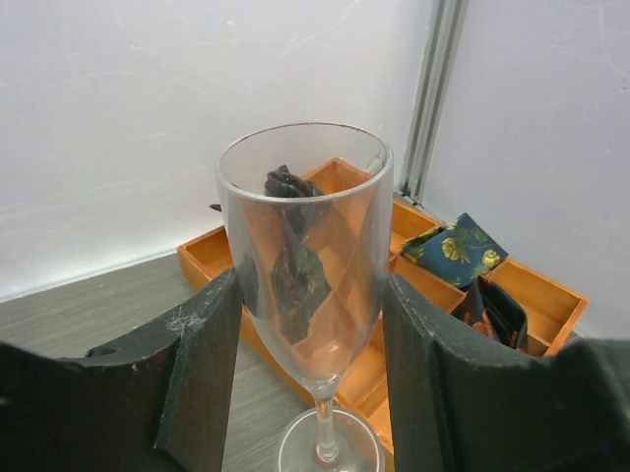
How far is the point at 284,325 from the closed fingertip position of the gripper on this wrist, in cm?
3.1

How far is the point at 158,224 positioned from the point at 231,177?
40.6cm

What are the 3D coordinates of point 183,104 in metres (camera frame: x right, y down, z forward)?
(-0.145, -0.147, 0.422)

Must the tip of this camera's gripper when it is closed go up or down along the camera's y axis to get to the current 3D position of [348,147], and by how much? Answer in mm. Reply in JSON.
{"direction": "up", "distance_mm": 48}

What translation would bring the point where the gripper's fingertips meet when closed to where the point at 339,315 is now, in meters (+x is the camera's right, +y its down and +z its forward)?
(0.010, 0.007, -0.030)

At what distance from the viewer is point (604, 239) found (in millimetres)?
412

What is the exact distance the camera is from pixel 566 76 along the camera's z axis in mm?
402

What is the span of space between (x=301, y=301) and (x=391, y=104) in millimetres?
506

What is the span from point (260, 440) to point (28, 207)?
339mm

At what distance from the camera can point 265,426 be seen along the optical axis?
0.32 m

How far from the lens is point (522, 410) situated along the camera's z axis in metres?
0.05

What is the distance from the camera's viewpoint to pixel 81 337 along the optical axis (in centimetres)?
38.3

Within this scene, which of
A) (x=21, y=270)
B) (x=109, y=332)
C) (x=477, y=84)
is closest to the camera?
(x=109, y=332)

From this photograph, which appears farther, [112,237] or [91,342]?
[112,237]

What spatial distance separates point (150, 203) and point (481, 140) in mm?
438

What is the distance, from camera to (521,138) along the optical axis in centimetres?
46.6

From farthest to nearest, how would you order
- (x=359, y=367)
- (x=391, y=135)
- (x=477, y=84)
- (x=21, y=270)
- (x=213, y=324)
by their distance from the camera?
(x=391, y=135), (x=477, y=84), (x=21, y=270), (x=359, y=367), (x=213, y=324)

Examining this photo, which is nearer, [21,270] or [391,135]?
[21,270]

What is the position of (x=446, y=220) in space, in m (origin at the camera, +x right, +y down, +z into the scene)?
(0.210, -0.027, 0.616)

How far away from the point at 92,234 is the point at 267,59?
290 millimetres

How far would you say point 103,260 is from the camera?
0.47 m

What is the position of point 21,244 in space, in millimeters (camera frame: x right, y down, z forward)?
(-324, 7, 420)

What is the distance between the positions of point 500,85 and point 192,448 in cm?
51.7

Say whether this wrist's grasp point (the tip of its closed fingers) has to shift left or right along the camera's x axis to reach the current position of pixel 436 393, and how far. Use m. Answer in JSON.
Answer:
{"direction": "right", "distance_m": 0.027}

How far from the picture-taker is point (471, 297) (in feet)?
1.09

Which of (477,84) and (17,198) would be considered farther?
(477,84)

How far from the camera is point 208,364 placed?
0.10m
